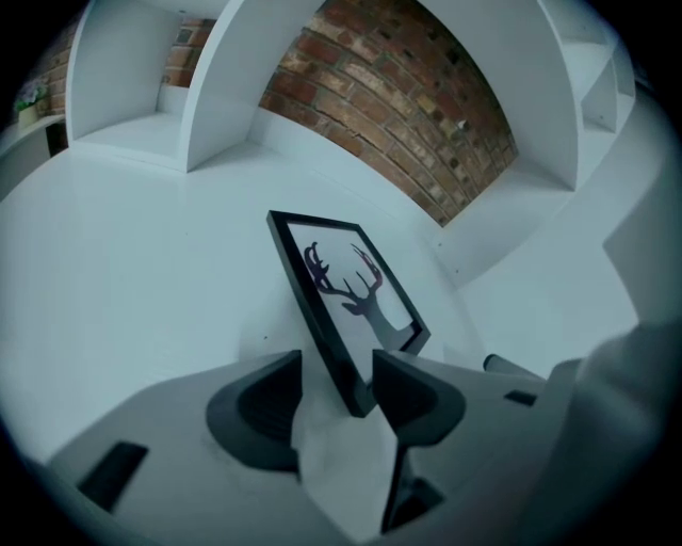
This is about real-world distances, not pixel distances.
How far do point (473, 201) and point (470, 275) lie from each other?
281 mm

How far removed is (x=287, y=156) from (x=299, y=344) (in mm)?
394

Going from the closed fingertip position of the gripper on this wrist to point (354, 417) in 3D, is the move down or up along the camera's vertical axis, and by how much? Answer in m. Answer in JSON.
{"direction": "down", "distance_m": 0.056}

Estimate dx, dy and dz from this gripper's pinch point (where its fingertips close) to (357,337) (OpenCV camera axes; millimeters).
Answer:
(8, 3, 25)

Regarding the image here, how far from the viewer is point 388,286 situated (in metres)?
0.21

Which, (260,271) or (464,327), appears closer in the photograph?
(260,271)

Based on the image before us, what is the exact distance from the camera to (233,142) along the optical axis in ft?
0.72

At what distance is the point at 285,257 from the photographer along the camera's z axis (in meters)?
0.14

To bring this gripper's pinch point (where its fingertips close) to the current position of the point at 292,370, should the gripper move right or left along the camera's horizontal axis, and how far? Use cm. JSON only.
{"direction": "left", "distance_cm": 3.4}

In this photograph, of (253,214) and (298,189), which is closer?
(253,214)

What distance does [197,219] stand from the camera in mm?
116

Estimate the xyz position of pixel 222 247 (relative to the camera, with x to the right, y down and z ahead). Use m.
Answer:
(-0.100, -0.022, 0.119)

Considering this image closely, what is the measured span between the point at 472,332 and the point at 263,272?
19.85 inches

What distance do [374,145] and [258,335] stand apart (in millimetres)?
522

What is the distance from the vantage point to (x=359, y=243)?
0.756ft

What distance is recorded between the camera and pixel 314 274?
5.84 inches

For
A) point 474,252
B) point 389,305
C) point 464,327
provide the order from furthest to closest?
1. point 474,252
2. point 464,327
3. point 389,305

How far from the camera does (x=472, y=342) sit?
31.0 centimetres

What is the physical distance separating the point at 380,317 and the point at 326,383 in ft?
0.29

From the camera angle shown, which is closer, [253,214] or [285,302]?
[285,302]

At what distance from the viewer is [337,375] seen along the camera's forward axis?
106 mm

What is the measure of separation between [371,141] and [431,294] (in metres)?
0.43

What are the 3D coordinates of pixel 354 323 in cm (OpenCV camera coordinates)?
(1.3, 4.5, 14.2)

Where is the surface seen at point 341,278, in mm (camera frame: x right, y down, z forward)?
(2, 6, 166)

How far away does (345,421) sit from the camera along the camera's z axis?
9.3cm

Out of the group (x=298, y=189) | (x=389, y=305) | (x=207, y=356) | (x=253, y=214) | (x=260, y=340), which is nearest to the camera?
(x=207, y=356)

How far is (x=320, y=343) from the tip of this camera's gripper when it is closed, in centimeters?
2.4
